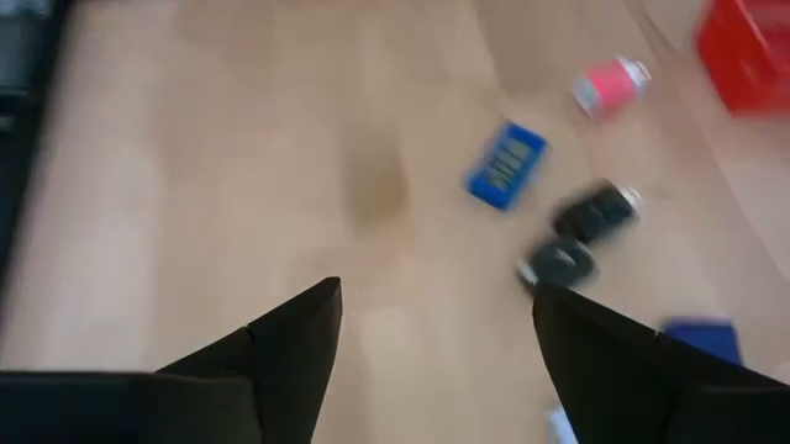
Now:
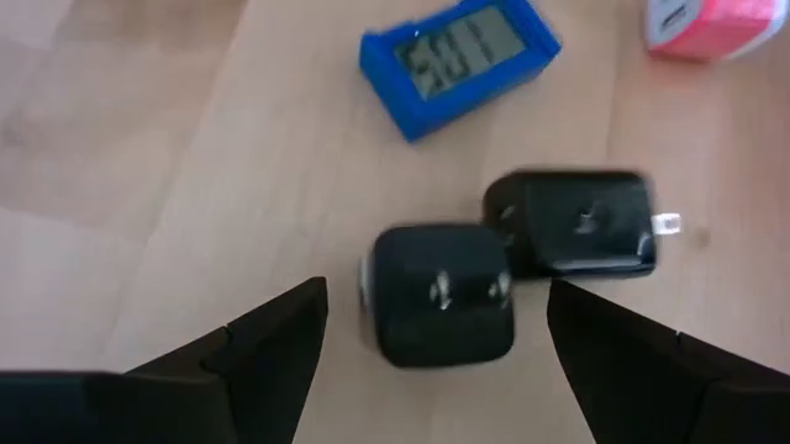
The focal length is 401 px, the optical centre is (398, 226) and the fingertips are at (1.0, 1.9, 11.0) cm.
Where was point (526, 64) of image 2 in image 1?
[534, 155]
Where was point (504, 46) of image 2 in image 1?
[522, 152]
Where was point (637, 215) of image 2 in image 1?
[617, 203]
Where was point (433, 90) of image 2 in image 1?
[506, 185]
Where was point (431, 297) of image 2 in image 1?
[566, 263]
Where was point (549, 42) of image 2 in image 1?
[541, 142]
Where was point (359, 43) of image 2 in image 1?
[460, 179]
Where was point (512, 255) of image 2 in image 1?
[576, 239]
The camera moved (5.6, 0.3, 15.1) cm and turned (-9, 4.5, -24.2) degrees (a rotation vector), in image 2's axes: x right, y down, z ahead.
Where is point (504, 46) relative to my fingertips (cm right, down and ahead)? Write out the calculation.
Match in image 1: (522, 152)
Lens distortion: small
Corrected for the turn = (522, 152) rotated by (9, -4.5, 24.2) degrees = (525, 141)
Shift in y = 141 - 46 = 95 px
Pixels from centre = 141 - 226 = -85 px
Depth = (focal length * move down - pixels from centre * move ahead) / shift = (401 * 0.3 - (-85) * 15.1) / 95 = (120.3 - (-1283.5)) / 95 = 1403.8 / 95 = 14.8 cm
Right of the camera = (x - centre x) * depth / focal length = (504 - 398) * 14.8 / 401 = 3.9 cm
Down from the camera = (y - centre y) * depth / focal length = (46 - 226) * 14.8 / 401 = -6.6 cm
From the fingertips = (right, down, depth) - fingertips = (3.9, -6.6, 14.8) - (1.0, 1.9, 11.0) = (2.9, -8.5, 3.8) cm
Between the fingers? no
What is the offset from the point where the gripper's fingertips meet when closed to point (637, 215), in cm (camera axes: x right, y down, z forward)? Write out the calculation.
Match in image 1: (617, 203)
Lens distortion: small
Corrected for the turn = (617, 203) rotated by (9, -4.5, 24.2) degrees = (583, 226)
Shift in x = 583 - 637 = -54 px
Pixels from centre = 583 - 398 = 185 px
Depth = (focal length * move right - pixels from centre * move ahead) / shift = (401 * 5.6 - 185 * 15.1) / (-54) = (2245.6 - 2793.5) / (-54) = -547.9 / (-54) = 10.1 cm
Right of the camera = (x - centre x) * depth / focal length = (637 - 398) * 10.1 / 401 = 6.0 cm
Down from the camera = (y - centre y) * depth / focal length = (215 - 226) * 10.1 / 401 = -0.3 cm
From the fingertips = (right, down, depth) - fingertips = (6.0, -0.3, 10.1) - (1.0, 1.9, 11.0) = (5.0, -2.2, -0.9) cm
Between the fingers? no
